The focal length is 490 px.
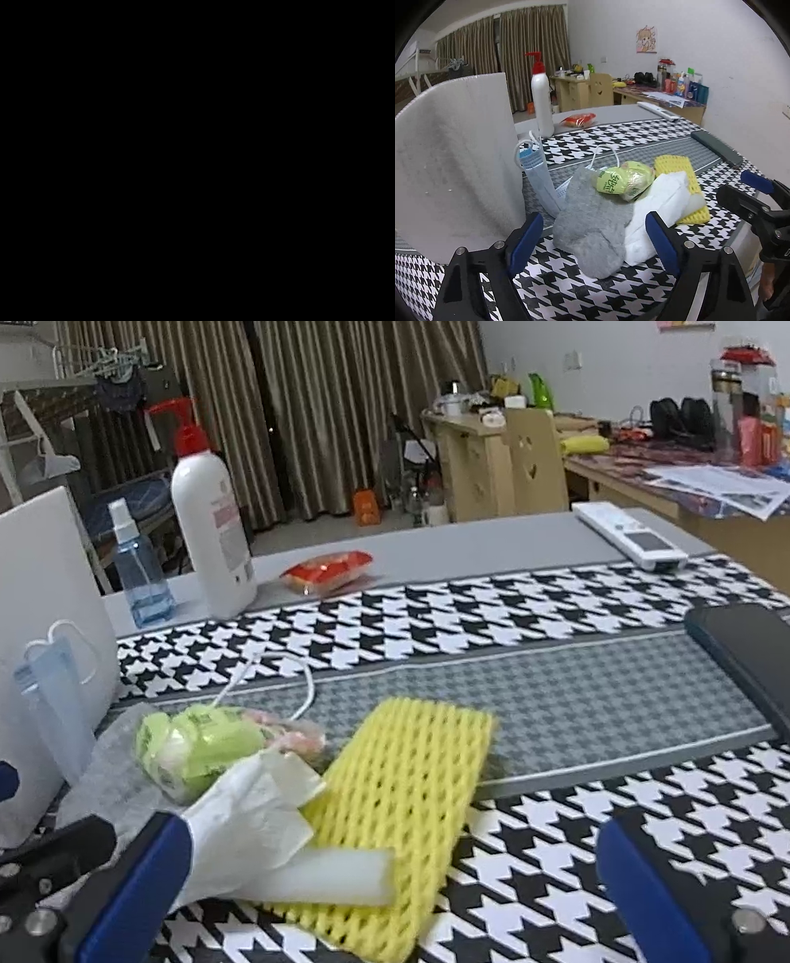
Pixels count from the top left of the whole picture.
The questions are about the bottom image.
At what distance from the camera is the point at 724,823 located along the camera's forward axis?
0.523 ft

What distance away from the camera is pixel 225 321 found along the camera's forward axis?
9.972 ft

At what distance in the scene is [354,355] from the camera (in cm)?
328.5

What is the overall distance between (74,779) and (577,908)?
9.83 inches

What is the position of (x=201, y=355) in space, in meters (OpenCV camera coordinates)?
(-1.504, -2.284, 3.137)

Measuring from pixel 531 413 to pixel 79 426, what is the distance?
13.024ft

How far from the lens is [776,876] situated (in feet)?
0.426

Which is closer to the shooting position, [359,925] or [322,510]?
[359,925]

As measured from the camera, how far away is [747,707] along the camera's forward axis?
0.706 ft

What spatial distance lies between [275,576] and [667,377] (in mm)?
1492

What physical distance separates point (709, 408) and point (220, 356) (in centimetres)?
347.4

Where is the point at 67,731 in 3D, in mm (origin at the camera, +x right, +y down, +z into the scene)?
(-174, 44, 215)

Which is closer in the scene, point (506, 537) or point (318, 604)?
point (318, 604)

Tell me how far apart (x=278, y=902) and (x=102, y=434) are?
4.400m

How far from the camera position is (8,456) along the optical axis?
141.3 cm

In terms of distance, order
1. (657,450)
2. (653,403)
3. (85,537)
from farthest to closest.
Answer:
(85,537)
(653,403)
(657,450)

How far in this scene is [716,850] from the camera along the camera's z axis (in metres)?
0.150

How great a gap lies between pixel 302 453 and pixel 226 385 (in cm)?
85.8

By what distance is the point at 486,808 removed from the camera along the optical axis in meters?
0.196

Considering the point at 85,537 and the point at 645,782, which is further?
the point at 85,537

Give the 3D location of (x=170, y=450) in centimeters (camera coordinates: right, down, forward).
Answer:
(-166.7, -146.9, 320.3)

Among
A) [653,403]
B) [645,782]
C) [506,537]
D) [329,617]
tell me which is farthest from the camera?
[653,403]

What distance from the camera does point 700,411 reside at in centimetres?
98.9
